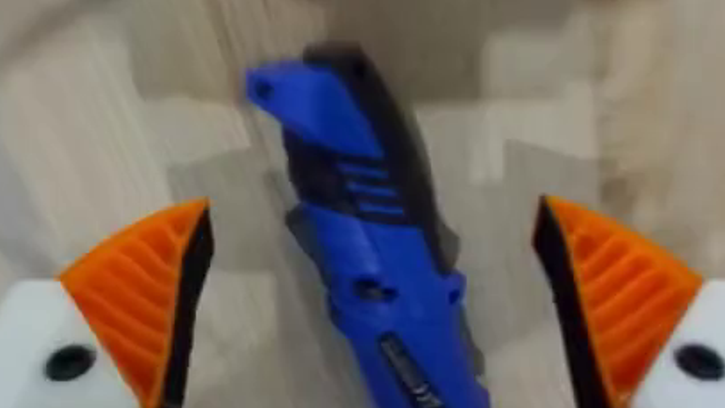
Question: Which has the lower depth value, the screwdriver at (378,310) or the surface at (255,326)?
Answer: the screwdriver at (378,310)

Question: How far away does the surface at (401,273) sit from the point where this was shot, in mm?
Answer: 245 mm

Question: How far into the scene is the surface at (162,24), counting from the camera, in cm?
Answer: 23.8 cm

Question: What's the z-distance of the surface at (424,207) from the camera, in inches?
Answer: 9.6 in

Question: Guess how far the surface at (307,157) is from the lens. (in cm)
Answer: 22.7 cm

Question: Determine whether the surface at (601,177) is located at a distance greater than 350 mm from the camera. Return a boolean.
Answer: false

